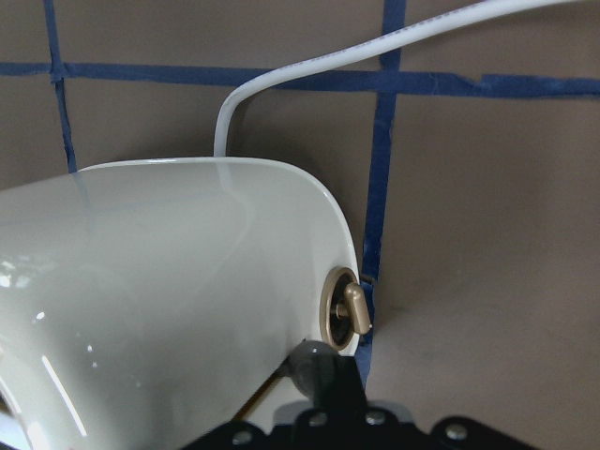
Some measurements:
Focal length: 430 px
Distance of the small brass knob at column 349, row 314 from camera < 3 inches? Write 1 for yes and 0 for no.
0
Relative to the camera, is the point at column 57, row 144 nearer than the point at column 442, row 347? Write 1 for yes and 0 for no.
0
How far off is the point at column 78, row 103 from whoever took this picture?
12.1 inches
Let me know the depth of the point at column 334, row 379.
5.4 inches
